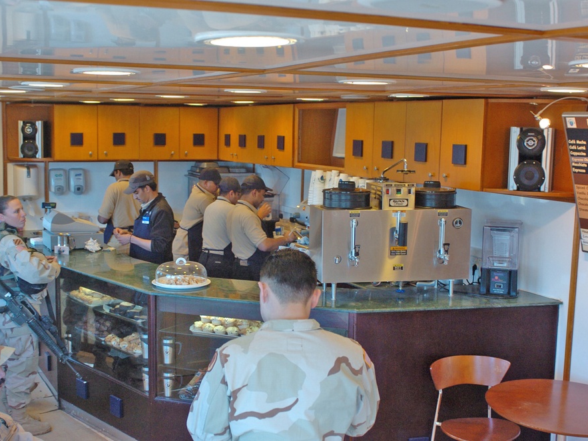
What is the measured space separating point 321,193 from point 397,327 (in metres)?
2.71

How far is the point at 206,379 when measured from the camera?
229 cm

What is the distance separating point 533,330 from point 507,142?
1.21 meters

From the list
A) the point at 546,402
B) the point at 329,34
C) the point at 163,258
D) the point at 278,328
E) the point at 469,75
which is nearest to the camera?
the point at 329,34

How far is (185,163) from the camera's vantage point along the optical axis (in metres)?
8.97

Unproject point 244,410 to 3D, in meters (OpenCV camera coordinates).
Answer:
(-0.16, 0.61, 2.22)

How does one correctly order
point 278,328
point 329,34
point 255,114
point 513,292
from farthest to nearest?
point 255,114 > point 513,292 > point 278,328 > point 329,34

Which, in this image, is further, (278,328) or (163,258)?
(163,258)

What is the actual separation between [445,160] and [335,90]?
1.14 meters

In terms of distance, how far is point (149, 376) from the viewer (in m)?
4.30

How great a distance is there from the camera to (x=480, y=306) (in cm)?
412

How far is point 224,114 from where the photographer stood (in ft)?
28.2

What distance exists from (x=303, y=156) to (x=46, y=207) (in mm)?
2531

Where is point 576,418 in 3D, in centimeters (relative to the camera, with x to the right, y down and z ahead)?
(138, 97, 339)

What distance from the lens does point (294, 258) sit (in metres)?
2.39

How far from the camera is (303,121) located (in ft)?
22.7

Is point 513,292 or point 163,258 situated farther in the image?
point 163,258

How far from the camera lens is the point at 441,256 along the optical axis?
4176 mm

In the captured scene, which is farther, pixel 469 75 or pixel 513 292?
pixel 513 292

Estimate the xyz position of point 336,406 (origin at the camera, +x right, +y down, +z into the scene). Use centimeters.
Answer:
(14, 61, 225)

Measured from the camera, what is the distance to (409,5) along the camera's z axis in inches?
47.8

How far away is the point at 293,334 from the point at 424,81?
1.43m

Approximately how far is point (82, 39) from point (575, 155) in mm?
2857
